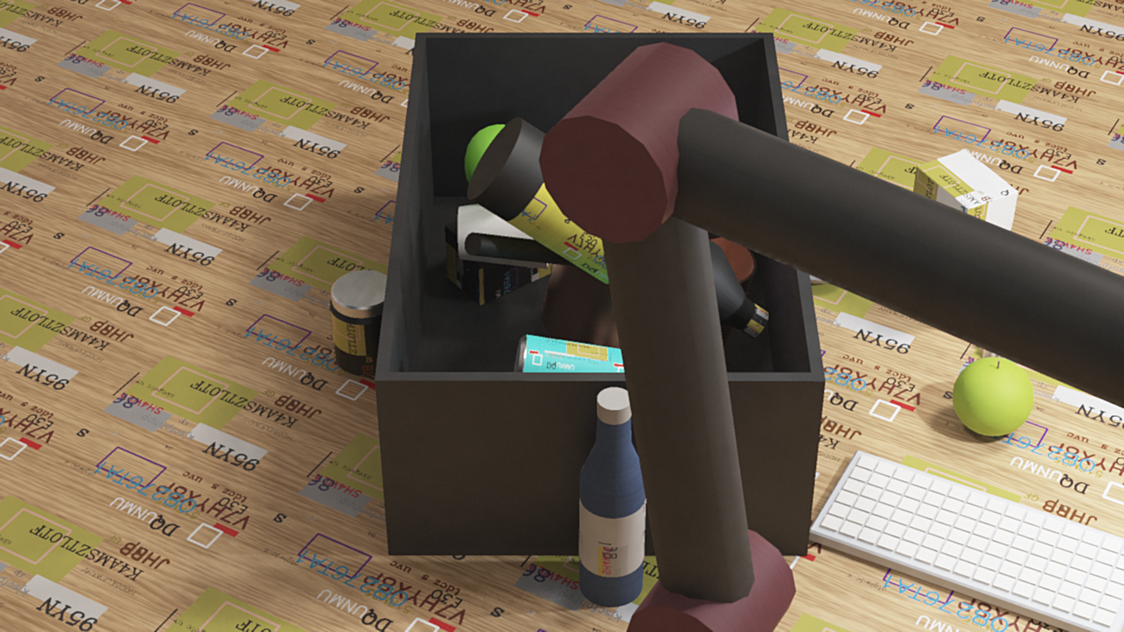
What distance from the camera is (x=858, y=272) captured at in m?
1.31

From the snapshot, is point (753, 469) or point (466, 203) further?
point (466, 203)

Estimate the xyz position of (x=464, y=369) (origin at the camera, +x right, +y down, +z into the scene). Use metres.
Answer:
(-0.104, 0.056, 2.137)

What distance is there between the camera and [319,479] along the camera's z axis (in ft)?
6.59

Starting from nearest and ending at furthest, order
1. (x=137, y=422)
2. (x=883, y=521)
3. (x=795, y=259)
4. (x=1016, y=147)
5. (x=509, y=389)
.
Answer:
(x=795, y=259)
(x=509, y=389)
(x=883, y=521)
(x=137, y=422)
(x=1016, y=147)

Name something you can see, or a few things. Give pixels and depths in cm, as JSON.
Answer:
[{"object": "keyboard", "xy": [976, 544], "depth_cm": 191.3}]

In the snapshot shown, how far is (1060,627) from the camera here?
1.85 meters

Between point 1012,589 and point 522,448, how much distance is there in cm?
47.4

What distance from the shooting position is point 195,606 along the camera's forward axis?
1.88 metres

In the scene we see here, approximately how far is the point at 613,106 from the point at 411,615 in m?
0.69

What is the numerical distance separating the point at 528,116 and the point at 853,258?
105.0 cm

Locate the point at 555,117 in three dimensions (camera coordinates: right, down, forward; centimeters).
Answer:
(-0.8, -22.8, 231.3)

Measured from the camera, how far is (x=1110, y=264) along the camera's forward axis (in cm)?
228.3

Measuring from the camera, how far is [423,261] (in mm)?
2223

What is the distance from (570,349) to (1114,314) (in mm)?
713

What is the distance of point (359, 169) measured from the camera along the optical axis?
2.43 meters

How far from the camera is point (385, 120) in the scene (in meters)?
2.52

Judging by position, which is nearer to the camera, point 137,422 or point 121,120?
point 137,422
